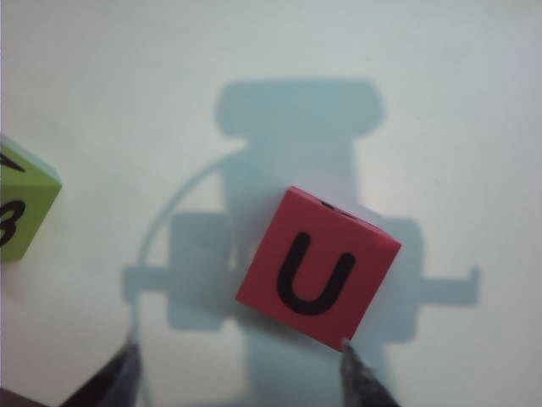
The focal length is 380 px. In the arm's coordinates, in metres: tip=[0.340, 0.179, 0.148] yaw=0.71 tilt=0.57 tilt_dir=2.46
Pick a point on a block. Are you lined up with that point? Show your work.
Block: pixel (318, 267)
Going straight down, the gripper lands at: (273, 294)
Error right in the image ~ 0.018 m
Error up in the image ~ 0.012 m
Image right, in the arm's axes = (cos(yaw), sin(yaw)) = (cos(0.71), sin(0.71)) = (0.758, 0.652)
Image up, in the arm's axes = (-sin(yaw), cos(yaw)) = (-0.652, 0.758)
Move = error right * image right + error up * image up = 0.018 * (0.758, 0.652) + 0.012 * (-0.652, 0.758) = (0.006, 0.021) m
New position = tip + move = (0.340, 0.179) + (0.006, 0.021) = (0.346, 0.200) m
Distance to move = sqrt(0.006**2 + 0.021**2) = 0.022 m
Lined up (within 0.02 m)? 0.022 >= 0.02, so no
